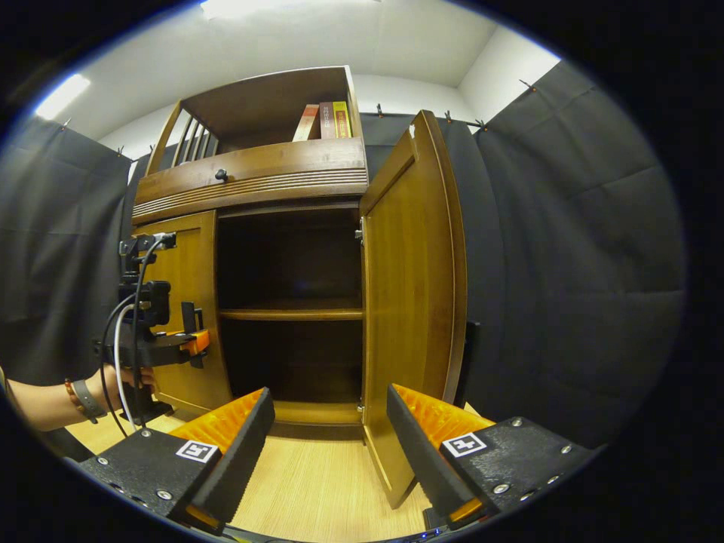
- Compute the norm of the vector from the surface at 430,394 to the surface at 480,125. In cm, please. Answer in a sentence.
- Taking depth into account, the surface at 430,394 and the surface at 480,125 are 137.0 cm apart.
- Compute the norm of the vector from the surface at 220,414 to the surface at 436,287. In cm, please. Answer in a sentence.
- Taking depth into account, the surface at 220,414 and the surface at 436,287 are 15.6 cm apart.
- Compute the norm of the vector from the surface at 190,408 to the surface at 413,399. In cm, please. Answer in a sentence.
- Taking depth into account, the surface at 190,408 and the surface at 413,399 are 57.2 cm apart.
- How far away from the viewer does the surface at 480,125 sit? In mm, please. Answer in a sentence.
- In camera coordinates, the surface at 480,125 has a depth of 924 mm.
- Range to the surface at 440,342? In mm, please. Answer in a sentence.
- Measured from the camera, the surface at 440,342 is 150 mm away.
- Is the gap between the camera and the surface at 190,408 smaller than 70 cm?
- yes
